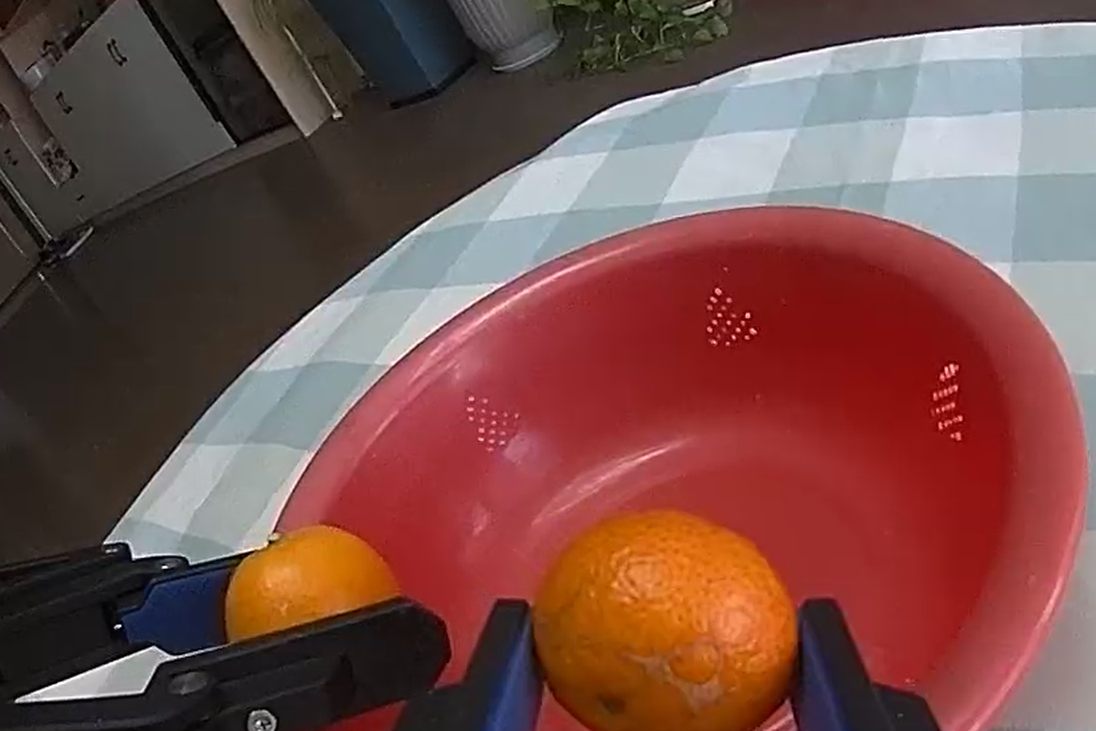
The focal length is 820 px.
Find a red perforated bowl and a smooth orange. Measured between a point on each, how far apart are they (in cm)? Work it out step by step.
Red perforated bowl: pixel (826, 384), depth ~ 22.9 cm
Smooth orange: pixel (662, 618), depth ~ 10.3 cm
Gap across the image ~ 5.8 cm
Depth gap = 22.9 - 10.3 = 12.6 cm
Total distance = sqrt(gap across the image**2 + depth gap**2) = sqrt(5.8**2 + 12.6**2) = 13.9 cm
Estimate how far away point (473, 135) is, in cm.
201.6
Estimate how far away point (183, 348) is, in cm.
194.7
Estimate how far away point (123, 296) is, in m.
2.638
